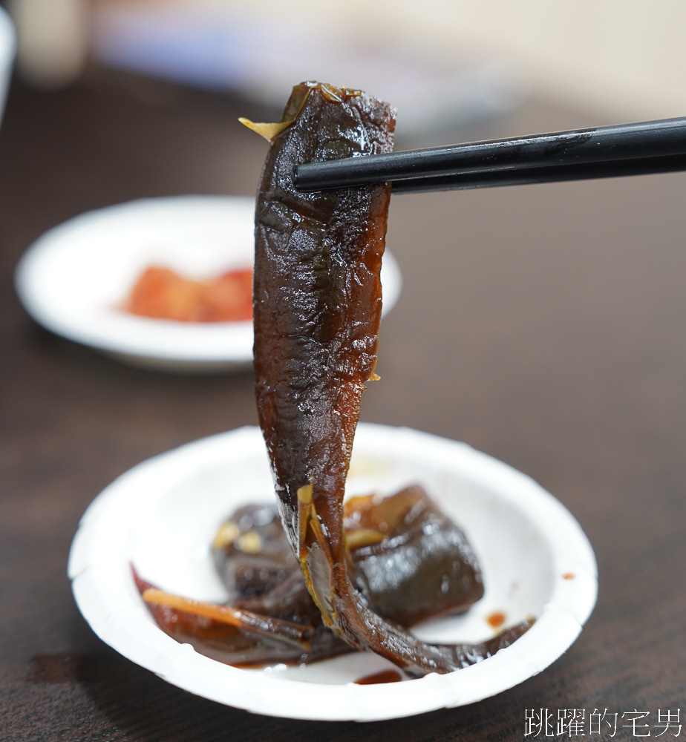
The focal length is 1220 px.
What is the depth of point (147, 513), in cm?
29.4
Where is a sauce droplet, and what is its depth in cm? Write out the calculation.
Location: (380, 677)
Opposite edges: (355, 682), (400, 674)
Size in pixels = sqrt((400 - 355)^2 + (682 - 674)^2) = 46 px
Physical size ≈ 1.0 cm
Depth = focal length * physical size / size in pixels = 1220 * 1.0 / 46 = 26.5 cm
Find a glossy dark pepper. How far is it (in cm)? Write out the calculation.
Location: (324, 350)
Opposite edges: (306, 83), (351, 644)
Size in pixels = sqrt((351 - 306)^2 + (644 - 83)^2) = 563 px
Physical size ≈ 11.6 cm
Depth = focal length * physical size / size in pixels = 1220 * 11.6 / 563 = 25.1 cm
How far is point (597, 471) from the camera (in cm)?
36.0
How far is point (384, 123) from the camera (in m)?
0.251
